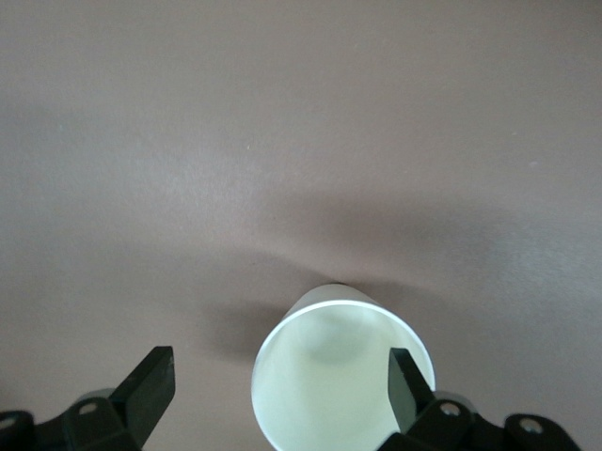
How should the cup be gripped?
Close the fingers gently on its wall or sides so it isn't crushed or tipped over.
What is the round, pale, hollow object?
It is a plain white cup.
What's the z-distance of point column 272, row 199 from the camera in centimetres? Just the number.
23.2
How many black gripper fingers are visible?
There are two black gripper fingers visible.
